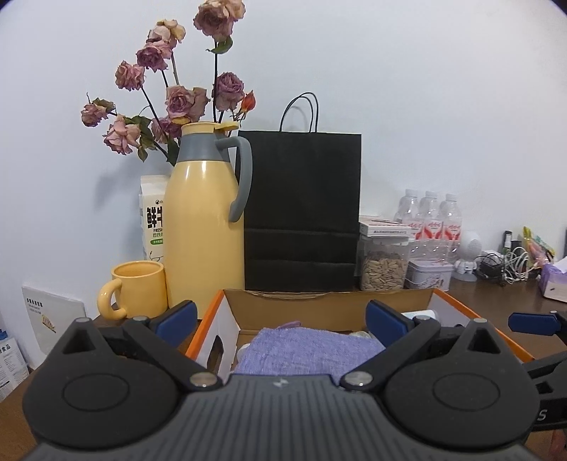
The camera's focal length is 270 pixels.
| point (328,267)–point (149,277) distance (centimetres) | 34.4 |
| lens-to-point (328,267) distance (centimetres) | 53.6 |
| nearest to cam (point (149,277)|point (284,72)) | point (149,277) |
